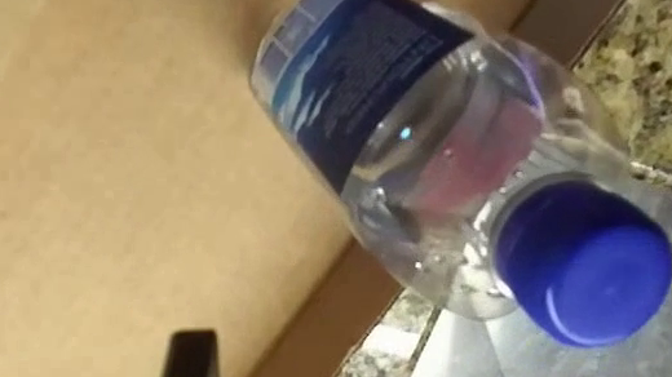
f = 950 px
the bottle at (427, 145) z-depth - 9 inches
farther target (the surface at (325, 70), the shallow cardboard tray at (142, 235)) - the shallow cardboard tray at (142, 235)
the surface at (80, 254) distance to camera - 14 inches
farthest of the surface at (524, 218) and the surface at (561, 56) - the surface at (561, 56)
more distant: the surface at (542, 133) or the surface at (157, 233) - the surface at (157, 233)
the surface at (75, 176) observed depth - 14 inches
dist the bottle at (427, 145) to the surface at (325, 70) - 2 inches
